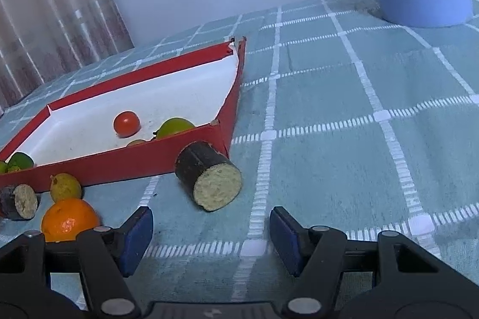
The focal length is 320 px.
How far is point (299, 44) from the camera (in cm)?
39.0
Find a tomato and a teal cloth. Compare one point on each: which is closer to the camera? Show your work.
Tomato: at (126, 123), depth ≈ 32.1 cm
Teal cloth: at (369, 125), depth ≈ 21.1 cm
Depths: 21.1 < 32.1
Answer: teal cloth
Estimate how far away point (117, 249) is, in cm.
9.3
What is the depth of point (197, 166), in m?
0.191
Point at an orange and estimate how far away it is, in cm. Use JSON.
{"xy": [72, 215], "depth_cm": 19.6}
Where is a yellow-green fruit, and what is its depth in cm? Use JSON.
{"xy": [65, 186], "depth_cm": 24.6}
